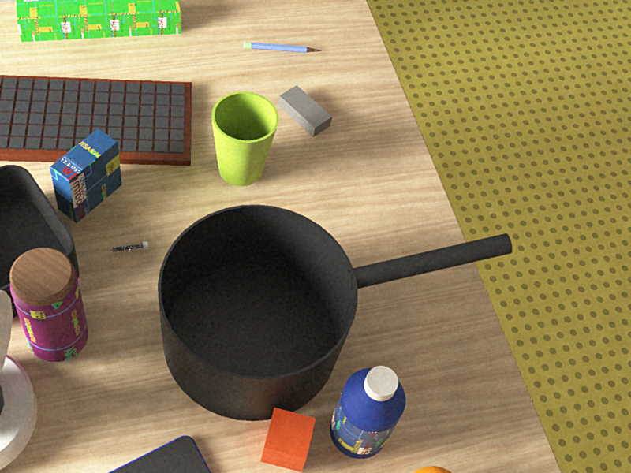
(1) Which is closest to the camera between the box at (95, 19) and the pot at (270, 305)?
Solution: the pot
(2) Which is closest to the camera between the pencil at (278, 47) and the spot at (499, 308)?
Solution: the pencil at (278, 47)
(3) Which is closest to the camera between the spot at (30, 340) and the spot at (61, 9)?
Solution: the spot at (30, 340)
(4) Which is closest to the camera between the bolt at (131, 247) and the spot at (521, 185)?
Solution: the bolt at (131, 247)
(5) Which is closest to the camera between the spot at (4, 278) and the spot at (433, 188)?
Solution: the spot at (4, 278)
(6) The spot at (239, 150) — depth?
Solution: 99.7 cm
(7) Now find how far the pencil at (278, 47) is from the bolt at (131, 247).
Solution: 37.5 cm
